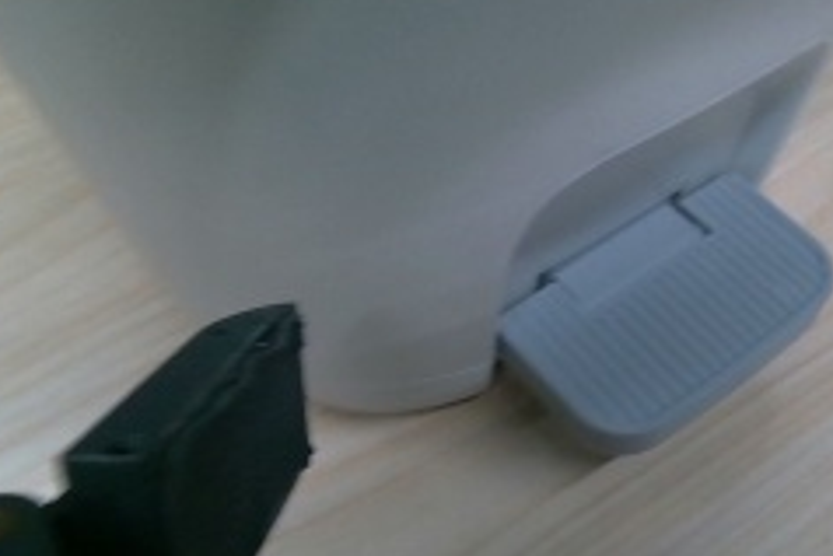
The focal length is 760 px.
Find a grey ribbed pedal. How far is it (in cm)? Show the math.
Location: (663, 316)
Edges: (610, 236), (730, 391)
Size in pixels = sqrt((730 - 610)^2 + (391 - 236)^2) = 196 px
True size: about 4.0 cm
Depth = focal length * true size / size in pixels = 760 * 4.0 / 196 = 15.5 cm
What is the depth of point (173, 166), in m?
0.10
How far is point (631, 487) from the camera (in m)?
0.17
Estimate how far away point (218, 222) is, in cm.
10.6
